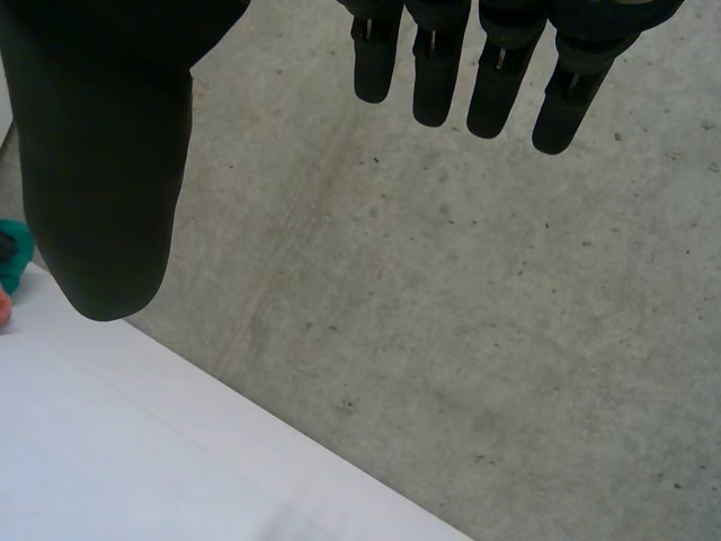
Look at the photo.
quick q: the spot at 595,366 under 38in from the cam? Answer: Yes
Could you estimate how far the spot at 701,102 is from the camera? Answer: Its depth is about 23.0in.
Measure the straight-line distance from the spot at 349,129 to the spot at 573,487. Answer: Straight line: 24.0in.
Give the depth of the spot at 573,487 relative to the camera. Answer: Somewhere near 23.9in.
